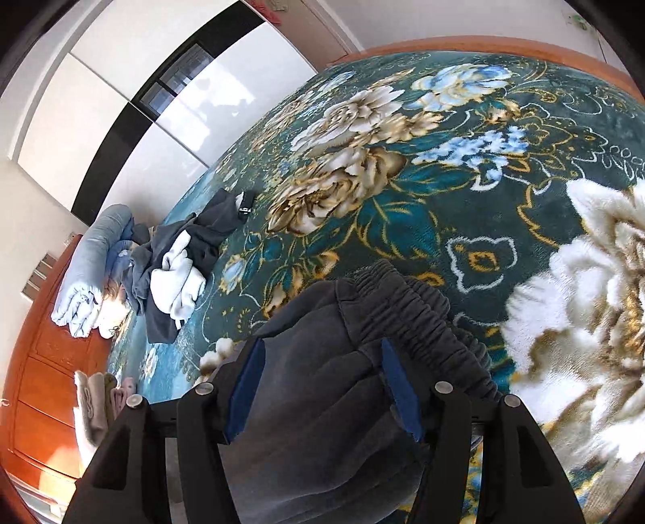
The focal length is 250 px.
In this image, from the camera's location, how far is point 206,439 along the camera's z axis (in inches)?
2.02

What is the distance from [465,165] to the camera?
193 millimetres

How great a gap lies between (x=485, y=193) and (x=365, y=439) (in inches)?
8.06

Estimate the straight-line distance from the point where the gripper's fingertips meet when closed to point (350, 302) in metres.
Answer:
0.040

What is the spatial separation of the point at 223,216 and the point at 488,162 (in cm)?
42.8

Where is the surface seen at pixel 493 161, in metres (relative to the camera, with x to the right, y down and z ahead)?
(0.161, -0.109, 0.173)

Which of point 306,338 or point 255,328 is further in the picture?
point 255,328

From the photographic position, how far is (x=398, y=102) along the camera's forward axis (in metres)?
0.337

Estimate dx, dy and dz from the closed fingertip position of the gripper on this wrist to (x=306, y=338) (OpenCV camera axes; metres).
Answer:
(-0.012, 0.005, 0.033)

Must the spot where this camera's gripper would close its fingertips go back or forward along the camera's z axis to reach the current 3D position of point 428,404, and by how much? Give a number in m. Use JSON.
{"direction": "back", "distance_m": 0.061}

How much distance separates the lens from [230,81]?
1.179m

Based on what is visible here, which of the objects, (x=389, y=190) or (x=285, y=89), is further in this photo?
(x=285, y=89)

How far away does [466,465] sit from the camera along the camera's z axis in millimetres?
40

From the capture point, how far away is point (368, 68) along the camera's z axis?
0.575 m

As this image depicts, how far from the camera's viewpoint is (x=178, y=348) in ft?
1.292

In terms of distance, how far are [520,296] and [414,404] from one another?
0.364 ft

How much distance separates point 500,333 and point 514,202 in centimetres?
10.6

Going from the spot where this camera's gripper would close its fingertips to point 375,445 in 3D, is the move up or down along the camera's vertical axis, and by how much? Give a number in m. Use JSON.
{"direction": "down", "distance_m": 0.059}

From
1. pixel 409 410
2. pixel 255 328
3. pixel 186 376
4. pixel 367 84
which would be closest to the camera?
pixel 409 410

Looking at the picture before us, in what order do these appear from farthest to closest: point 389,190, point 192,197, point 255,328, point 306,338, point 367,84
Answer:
1. point 192,197
2. point 367,84
3. point 255,328
4. point 389,190
5. point 306,338

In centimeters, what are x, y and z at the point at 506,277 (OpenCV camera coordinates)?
(12.2, 0.0, 13.0)

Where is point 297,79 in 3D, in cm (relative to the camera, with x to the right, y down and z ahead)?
(-17.0, -136.9, 130.5)

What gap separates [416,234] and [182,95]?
181.4cm

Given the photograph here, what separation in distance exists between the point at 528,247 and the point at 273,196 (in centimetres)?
39.4

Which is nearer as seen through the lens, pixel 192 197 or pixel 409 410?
pixel 409 410

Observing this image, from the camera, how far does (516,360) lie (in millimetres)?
105

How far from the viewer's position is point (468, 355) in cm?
10.7
